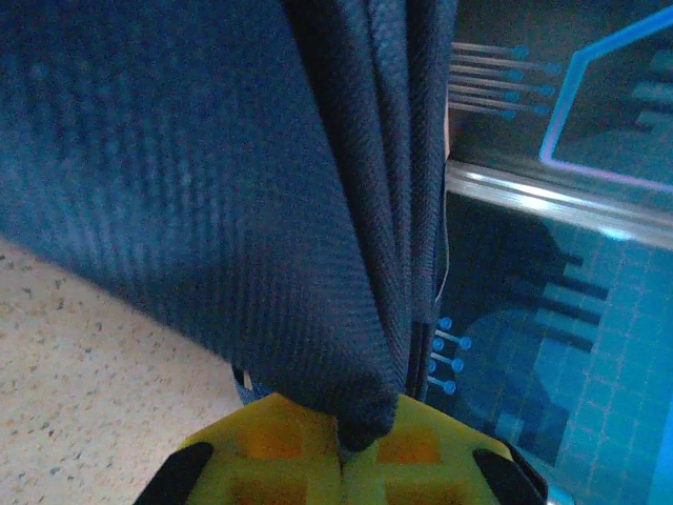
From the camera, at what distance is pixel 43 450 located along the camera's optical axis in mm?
165

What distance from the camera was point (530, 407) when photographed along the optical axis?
605 millimetres

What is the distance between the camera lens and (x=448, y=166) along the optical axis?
28.72 inches

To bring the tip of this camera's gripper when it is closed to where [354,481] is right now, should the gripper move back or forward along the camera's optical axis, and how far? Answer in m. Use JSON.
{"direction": "back", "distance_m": 0.037}

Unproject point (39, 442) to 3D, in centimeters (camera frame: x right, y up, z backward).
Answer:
(-11.9, -7.6, -16.2)

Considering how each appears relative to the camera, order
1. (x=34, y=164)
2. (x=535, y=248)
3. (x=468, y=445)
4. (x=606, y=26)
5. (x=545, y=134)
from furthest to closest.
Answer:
1. (x=535, y=248)
2. (x=545, y=134)
3. (x=606, y=26)
4. (x=468, y=445)
5. (x=34, y=164)

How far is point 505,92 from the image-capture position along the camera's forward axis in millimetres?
524

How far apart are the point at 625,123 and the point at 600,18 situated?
0.158m

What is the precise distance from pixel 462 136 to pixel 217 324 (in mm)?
663

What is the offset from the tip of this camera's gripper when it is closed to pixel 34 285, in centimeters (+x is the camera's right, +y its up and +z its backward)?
(-10.6, 2.3, -4.8)

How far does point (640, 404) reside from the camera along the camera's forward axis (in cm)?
57.1

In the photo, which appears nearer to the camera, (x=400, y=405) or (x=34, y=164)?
(x=34, y=164)

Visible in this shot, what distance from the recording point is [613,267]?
0.638 m

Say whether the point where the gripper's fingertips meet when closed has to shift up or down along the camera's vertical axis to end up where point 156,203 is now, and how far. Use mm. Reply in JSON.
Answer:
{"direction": "up", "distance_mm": 40}

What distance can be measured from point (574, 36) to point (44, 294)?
0.500m

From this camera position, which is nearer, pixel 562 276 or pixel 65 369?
pixel 65 369

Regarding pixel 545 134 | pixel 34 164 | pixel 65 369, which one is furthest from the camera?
pixel 545 134

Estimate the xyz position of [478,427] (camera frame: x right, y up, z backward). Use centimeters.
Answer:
(21.5, -26.5, -61.3)

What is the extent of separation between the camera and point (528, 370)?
0.622 meters

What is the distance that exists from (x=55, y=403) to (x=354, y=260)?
0.529 ft

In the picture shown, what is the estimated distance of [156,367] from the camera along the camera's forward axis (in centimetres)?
21.0

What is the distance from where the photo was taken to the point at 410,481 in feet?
0.190

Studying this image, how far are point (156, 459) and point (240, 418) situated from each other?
0.205m

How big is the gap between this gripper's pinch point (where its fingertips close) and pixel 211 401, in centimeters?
20.4

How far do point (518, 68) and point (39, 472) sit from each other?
55.5cm

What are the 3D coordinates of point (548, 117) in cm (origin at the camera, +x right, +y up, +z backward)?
(27.9, 17.7, -53.4)

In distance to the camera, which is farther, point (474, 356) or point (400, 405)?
point (474, 356)
